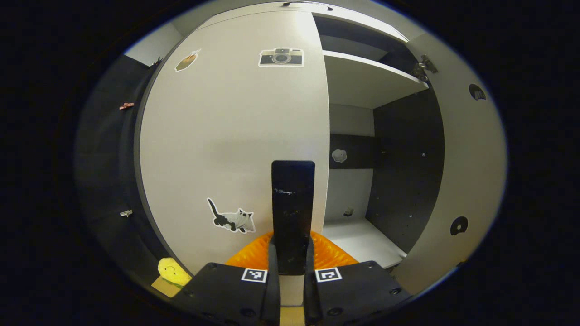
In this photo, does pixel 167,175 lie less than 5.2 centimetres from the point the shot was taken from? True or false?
False
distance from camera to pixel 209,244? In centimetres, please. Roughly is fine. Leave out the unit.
14
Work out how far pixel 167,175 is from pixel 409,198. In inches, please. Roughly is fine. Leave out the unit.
18
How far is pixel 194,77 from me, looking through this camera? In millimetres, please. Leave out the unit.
115
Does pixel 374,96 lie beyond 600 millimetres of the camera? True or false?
False
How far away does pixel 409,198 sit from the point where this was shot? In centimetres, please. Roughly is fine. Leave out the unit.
24
